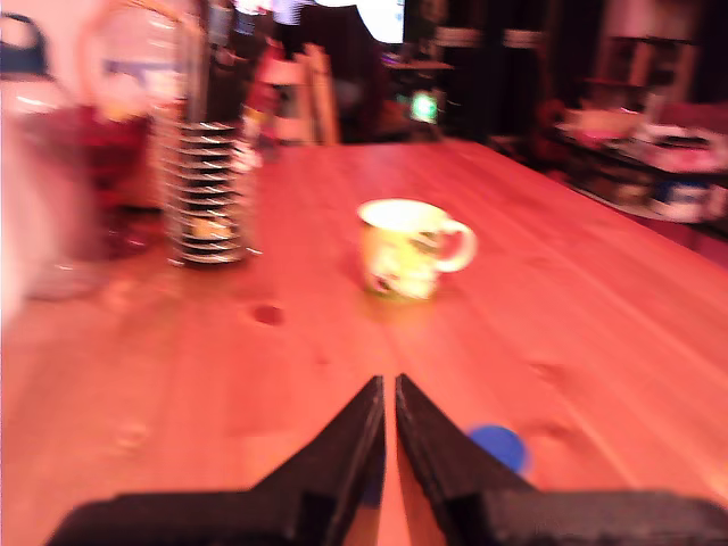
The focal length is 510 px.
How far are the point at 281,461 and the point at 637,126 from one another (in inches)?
110.08

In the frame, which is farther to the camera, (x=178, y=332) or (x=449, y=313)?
(x=449, y=313)

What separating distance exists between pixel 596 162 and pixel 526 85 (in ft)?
3.639

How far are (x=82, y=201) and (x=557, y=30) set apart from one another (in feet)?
11.939

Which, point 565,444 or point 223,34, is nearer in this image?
point 565,444

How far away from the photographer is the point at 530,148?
369.7cm

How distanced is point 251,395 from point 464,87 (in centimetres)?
358.3

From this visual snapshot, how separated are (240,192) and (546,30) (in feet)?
11.613

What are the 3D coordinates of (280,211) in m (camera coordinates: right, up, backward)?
(-0.114, 0.086, -0.669)

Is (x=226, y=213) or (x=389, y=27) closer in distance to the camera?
(x=226, y=213)

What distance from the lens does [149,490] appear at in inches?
10.93

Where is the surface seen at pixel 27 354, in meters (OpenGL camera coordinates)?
(-0.253, -0.057, -0.383)

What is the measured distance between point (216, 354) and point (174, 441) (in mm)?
88

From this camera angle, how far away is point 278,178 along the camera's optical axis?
2.632 ft

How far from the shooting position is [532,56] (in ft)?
11.458

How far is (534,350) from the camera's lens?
16.17 inches

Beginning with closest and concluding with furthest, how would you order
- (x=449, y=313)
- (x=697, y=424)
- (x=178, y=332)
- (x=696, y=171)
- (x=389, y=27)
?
(x=697, y=424), (x=178, y=332), (x=449, y=313), (x=696, y=171), (x=389, y=27)

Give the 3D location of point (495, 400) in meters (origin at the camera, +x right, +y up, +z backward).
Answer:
(0.088, -0.086, -0.356)

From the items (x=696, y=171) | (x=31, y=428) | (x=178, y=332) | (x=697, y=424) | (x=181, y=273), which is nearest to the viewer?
(x=31, y=428)

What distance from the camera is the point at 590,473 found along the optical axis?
30.2cm

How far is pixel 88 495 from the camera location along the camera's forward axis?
0.276 m

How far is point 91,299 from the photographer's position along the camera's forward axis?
1.493ft

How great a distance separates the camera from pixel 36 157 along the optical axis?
0.447 m
